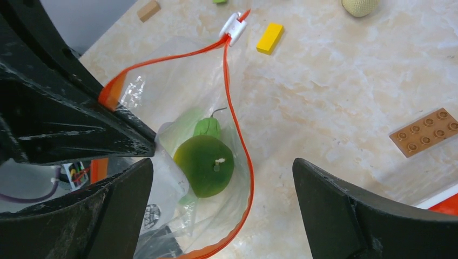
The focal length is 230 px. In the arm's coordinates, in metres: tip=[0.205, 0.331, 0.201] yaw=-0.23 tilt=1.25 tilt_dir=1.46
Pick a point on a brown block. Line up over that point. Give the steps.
Brown block: pixel (435, 128)
Going straight down, the gripper lands at: (270, 193)
Offset right in the picture ≈ 0.197 m
Offset up in the picture ≈ 0.065 m
Picture right, in the arm's axes = (cos(yaw), sin(yaw)) = (cos(-0.23), sin(-0.23)) = (0.974, -0.228)
Picture up, in the arm's axes = (-sin(yaw), cos(yaw)) = (0.228, 0.974)
Move = offset right × picture right + offset up × picture up = 0.197 × (0.974, -0.228) + 0.065 × (0.228, 0.974) = (0.207, 0.018) m
Goal = tip + move = (0.205, 0.331) + (0.207, 0.018) = (0.412, 0.349) m
Length of the move = √(0.207² + 0.018²) = 0.208 m
Lined up already (within 0.02 m)? 0.208 ≥ 0.02, so no
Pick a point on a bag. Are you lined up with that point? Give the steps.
Bag: pixel (172, 89)
Going straight down, the gripper lands at: (270, 193)
Offset right in the picture ≈ -0.165 m
Offset up in the picture ≈ 0.187 m
Picture right, in the arm's axes = (cos(yaw), sin(yaw)) = (cos(-0.23), sin(-0.23)) = (0.974, -0.228)
Picture up, in the arm's axes = (-sin(yaw), cos(yaw)) = (0.228, 0.974)
Move = offset right × picture right + offset up × picture up = -0.165 × (0.974, -0.228) + 0.187 × (0.228, 0.974) = (-0.118, 0.220) m
Goal = tip + move = (0.205, 0.331) + (-0.118, 0.220) = (0.087, 0.551) m
Length of the move = √((-0.118)² + 0.220²) = 0.250 m
Lined up (within 0.02 m)? 0.250 ≥ 0.02, so no
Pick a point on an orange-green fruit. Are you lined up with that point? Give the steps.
Orange-green fruit: pixel (204, 156)
Going straight down, the gripper lands at: (270, 193)
Offset right in the picture ≈ -0.065 m
Offset up in the picture ≈ 0.037 m
Picture right, in the arm's axes = (cos(yaw), sin(yaw)) = (cos(-0.23), sin(-0.23)) = (0.974, -0.228)
Picture up, in the arm's axes = (-sin(yaw), cos(yaw)) = (0.228, 0.974)
Move = offset right × picture right + offset up × picture up = -0.065 × (0.974, -0.228) + 0.037 × (0.228, 0.974) = (-0.055, 0.051) m
Goal = tip + move = (0.205, 0.331) + (-0.055, 0.051) = (0.150, 0.382) m
Length of the move = √((-0.055)² + 0.051²) = 0.075 m
Lined up (within 0.02 m)? 0.075 ≥ 0.02, so no
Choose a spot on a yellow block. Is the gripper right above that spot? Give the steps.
Yellow block: pixel (274, 32)
Going straight down, the gripper lands at: (270, 193)
Offset right in the picture ≈ 0.025 m
Offset up in the picture ≈ 0.249 m
Picture right, in the arm's axes = (cos(yaw), sin(yaw)) = (cos(-0.23), sin(-0.23)) = (0.974, -0.228)
Picture up, in the arm's axes = (-sin(yaw), cos(yaw)) = (0.228, 0.974)
Move = offset right × picture right + offset up × picture up = 0.025 × (0.974, -0.228) + 0.249 × (0.228, 0.974) = (0.081, 0.237) m
Goal = tip + move = (0.205, 0.331) + (0.081, 0.237) = (0.286, 0.568) m
Length of the move = √(0.081² + 0.237²) = 0.250 m
Lined up (within 0.02 m)? 0.250 ≥ 0.02, so no
